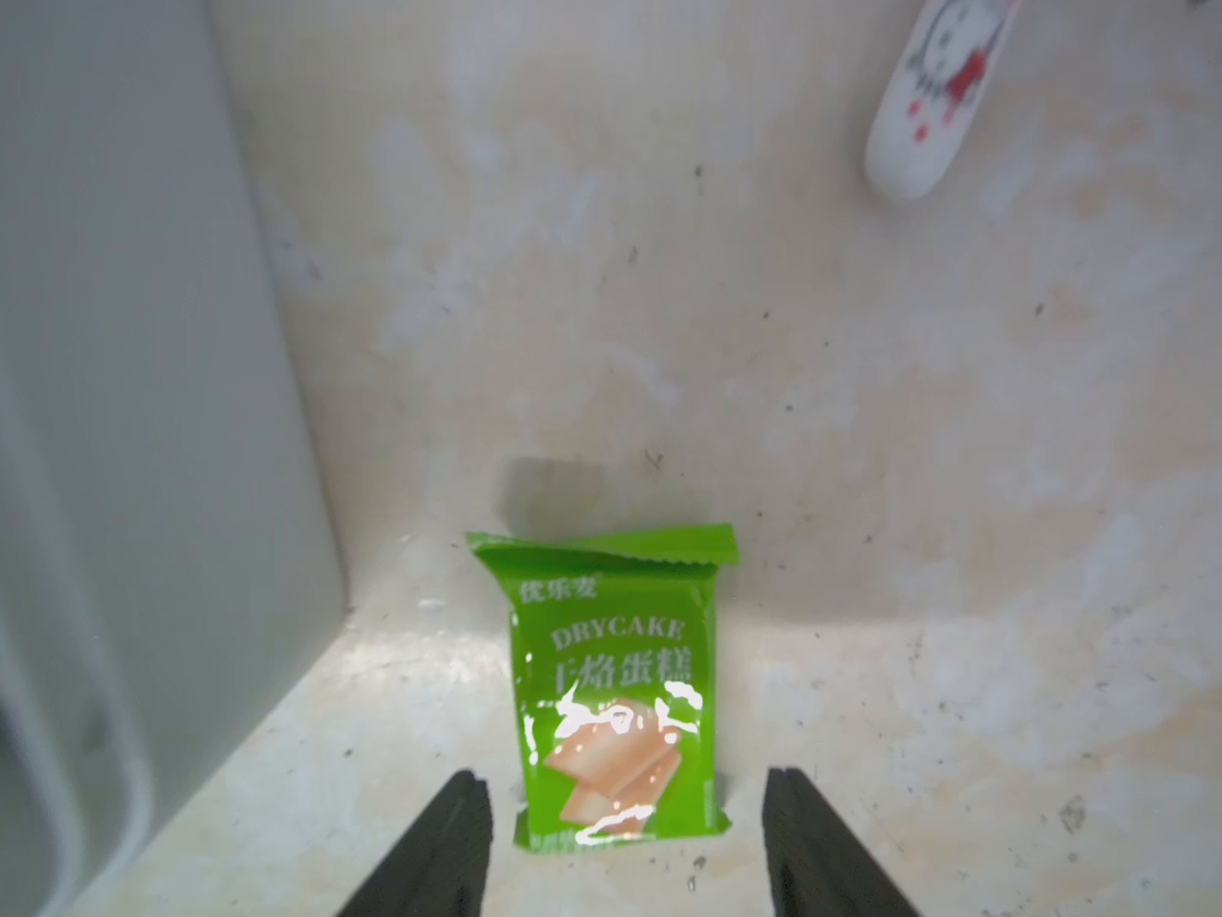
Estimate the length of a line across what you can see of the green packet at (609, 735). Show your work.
Actual span ≈ 6.5 cm
Edge pixels: (602, 537), (613, 845)
Span in the image = √((613 - 602)² + (845 - 537)²) = 308 px
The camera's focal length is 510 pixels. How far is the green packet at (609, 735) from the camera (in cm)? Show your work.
Depth = focal length · actual span / span in the image = 510 · 6.5 / 308 = 10.8 cm
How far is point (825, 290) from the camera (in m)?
0.10
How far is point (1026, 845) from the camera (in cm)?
14.0
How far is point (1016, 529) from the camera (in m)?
0.12
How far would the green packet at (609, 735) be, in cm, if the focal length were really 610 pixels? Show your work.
Depth = focal length · actual span / span in the image = 610 · 6.5 / 308 = 12.9 cm
